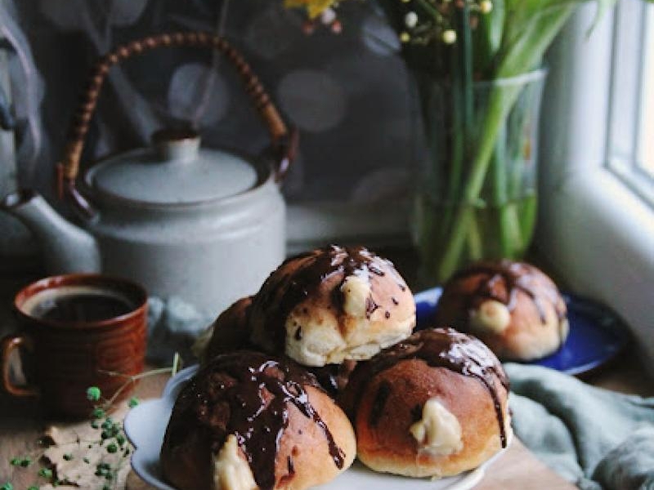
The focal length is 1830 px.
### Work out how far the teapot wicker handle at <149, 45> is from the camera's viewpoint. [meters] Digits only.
1.30

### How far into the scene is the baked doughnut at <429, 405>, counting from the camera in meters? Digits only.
1.01

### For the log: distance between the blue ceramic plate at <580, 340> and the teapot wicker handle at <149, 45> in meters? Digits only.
0.37

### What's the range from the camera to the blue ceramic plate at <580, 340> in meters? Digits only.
1.26

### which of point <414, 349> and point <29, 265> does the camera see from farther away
point <29, 265>

